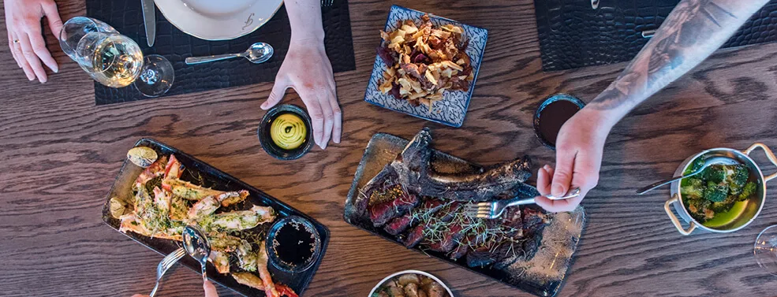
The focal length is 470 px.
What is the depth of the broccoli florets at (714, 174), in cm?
212.3
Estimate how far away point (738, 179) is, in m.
2.11
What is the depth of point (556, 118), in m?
2.25
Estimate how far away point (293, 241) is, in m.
2.26
